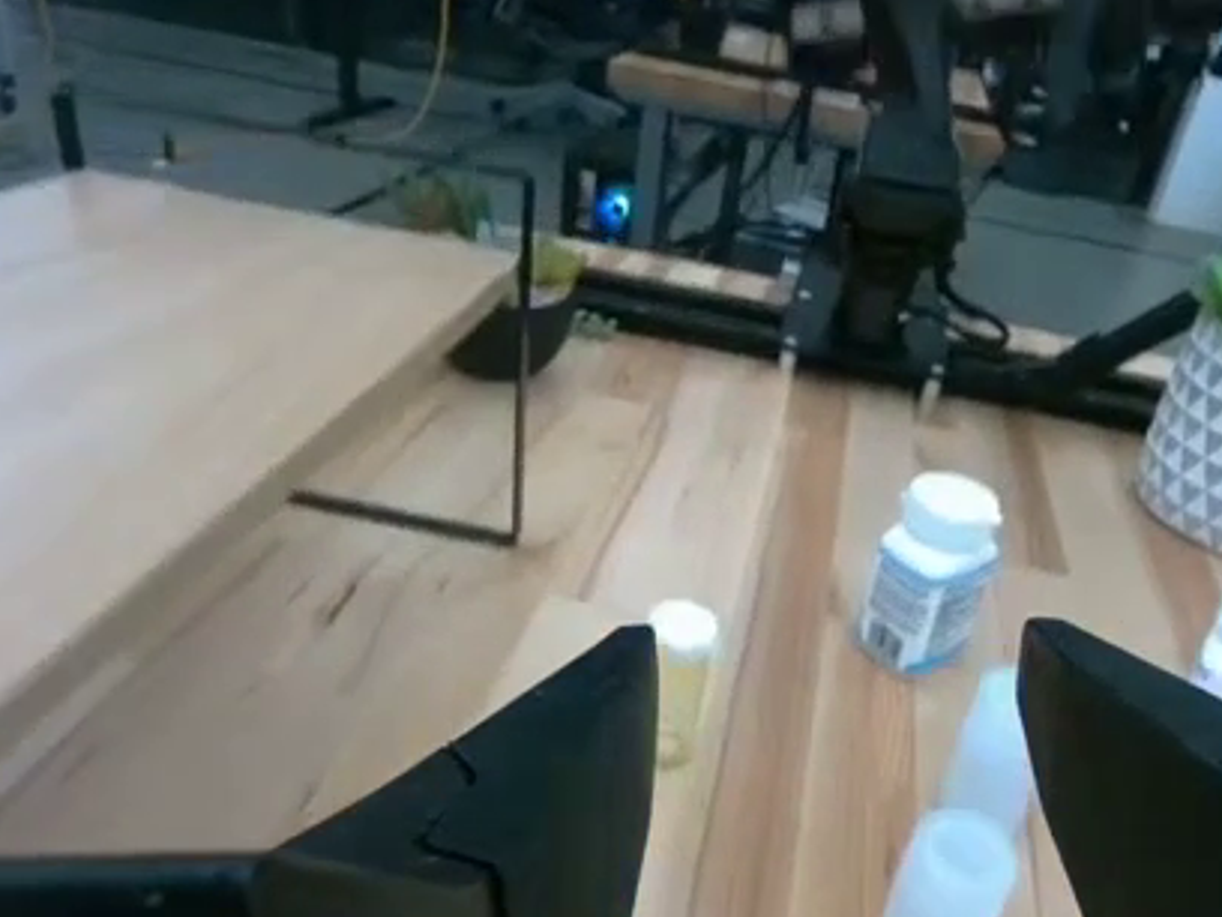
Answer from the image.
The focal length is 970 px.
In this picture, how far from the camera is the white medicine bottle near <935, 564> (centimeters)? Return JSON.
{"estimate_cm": 41.5}

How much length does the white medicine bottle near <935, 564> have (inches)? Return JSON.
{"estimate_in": 3.6}

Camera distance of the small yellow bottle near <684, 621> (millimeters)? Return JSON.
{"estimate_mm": 354}

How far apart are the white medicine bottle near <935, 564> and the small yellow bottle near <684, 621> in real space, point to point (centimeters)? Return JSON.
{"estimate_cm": 12.1}

